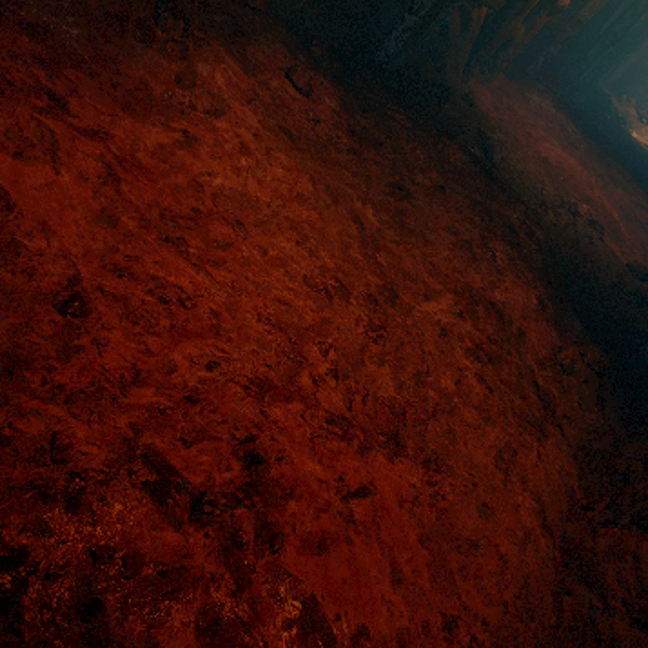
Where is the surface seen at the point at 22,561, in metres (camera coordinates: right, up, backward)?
(-0.87, -0.69, -1.49)

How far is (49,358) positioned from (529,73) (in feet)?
40.5

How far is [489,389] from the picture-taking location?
396 centimetres

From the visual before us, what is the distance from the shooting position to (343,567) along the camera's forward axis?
85.1 inches

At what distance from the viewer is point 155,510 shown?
1.80 meters

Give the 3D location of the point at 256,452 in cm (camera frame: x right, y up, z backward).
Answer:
(-27, -52, -227)

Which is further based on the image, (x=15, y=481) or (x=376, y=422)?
(x=376, y=422)

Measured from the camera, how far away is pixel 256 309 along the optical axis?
293 cm

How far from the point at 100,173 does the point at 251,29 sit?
9.12 ft

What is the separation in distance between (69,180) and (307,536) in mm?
1915

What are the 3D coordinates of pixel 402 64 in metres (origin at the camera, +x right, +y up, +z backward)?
(0.85, 2.99, -7.70)

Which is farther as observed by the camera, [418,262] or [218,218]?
[418,262]

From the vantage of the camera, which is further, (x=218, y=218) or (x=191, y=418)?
(x=218, y=218)

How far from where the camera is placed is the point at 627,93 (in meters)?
23.1

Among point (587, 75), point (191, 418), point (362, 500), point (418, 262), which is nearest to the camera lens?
point (191, 418)

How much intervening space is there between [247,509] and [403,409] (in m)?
1.49

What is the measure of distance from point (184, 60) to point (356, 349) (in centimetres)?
225

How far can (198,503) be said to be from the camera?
1.92 meters

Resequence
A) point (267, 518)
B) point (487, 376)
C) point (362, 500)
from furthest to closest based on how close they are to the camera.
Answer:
point (487, 376), point (362, 500), point (267, 518)

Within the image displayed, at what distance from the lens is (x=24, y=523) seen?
1.56 m

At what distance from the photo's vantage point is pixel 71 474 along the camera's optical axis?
173 centimetres

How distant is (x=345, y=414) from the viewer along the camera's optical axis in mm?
2915

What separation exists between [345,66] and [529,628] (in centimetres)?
550
